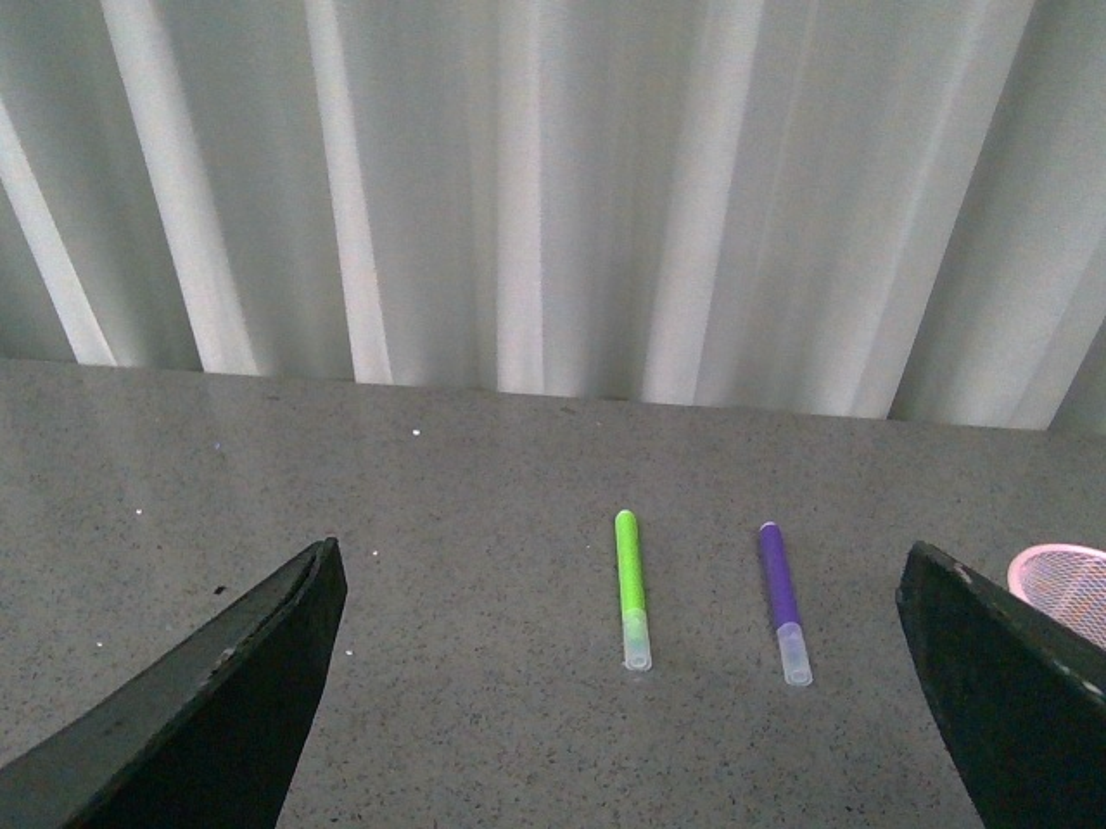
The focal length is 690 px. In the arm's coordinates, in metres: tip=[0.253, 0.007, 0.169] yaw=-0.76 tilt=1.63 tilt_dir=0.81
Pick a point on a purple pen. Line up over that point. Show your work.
Purple pen: pixel (781, 598)
Spot straight below the gripper: below the image
Gap right in the image ≈ 0.148 m
Gap up in the image ≈ 0.271 m
Image right, in the arm's axes = (cos(yaw), sin(yaw)) = (cos(-0.76), sin(-0.76)) = (0.725, -0.689)
Image up, in the arm's axes = (-sin(yaw), cos(yaw)) = (0.689, 0.725)
Move = gap right × image right + gap up × image up = 0.148 × (0.725, -0.689) + 0.271 × (0.689, 0.725) = (0.294, 0.095) m
New position = tip + move = (0.253, 0.007) + (0.294, 0.095) = (0.547, 0.102) m
Distance to move = √(0.294² + 0.095²) = 0.309 m
Already lined up (within 0.02 m)? 0.309 ≥ 0.02, so no
